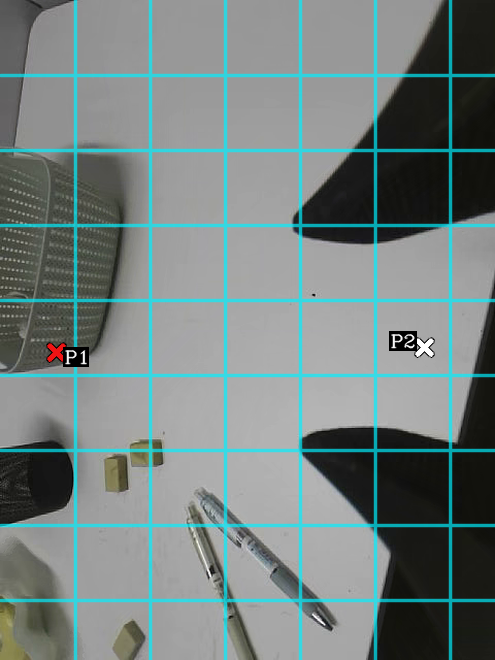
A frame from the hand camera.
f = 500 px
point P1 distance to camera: 482 mm
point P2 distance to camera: 326 mm
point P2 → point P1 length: 328 mm
